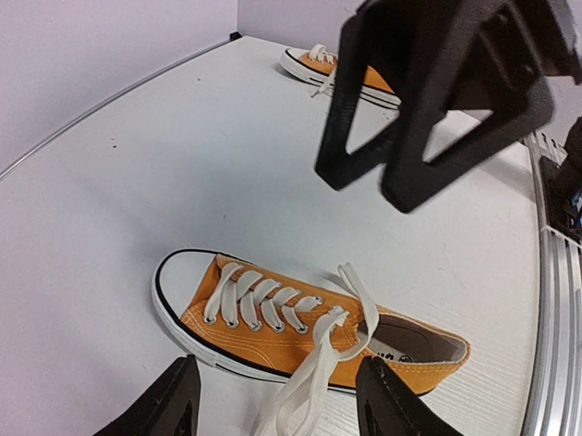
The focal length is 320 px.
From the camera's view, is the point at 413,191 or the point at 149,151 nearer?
the point at 413,191

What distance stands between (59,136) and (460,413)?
24.32 inches

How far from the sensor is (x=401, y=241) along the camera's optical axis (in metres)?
0.33

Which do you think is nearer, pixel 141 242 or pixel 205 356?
pixel 205 356

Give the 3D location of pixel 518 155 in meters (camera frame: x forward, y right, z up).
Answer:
(0.487, 0.434, 0.115)

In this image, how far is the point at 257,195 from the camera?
35.1cm

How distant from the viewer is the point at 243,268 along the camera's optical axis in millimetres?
238

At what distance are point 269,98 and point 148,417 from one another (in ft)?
1.63

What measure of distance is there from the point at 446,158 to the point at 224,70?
565mm

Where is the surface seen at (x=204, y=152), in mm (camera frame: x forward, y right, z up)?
(391, -112, 85)

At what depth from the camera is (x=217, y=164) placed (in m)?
0.38

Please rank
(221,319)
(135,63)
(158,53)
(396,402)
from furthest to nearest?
1. (158,53)
2. (135,63)
3. (221,319)
4. (396,402)

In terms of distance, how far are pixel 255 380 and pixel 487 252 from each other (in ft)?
0.98

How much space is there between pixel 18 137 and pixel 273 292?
0.48 m

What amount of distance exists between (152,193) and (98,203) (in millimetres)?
68

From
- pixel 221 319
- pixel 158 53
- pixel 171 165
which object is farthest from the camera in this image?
pixel 158 53

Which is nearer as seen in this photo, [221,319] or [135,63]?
[221,319]

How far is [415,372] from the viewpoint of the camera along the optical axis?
18.8 cm

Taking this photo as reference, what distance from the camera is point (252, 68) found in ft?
1.84

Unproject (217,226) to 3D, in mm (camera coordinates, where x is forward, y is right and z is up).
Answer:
(318, -76, -9)

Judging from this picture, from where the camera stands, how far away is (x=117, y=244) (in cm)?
28.9

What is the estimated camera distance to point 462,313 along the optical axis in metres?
0.28

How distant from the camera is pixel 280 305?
211mm
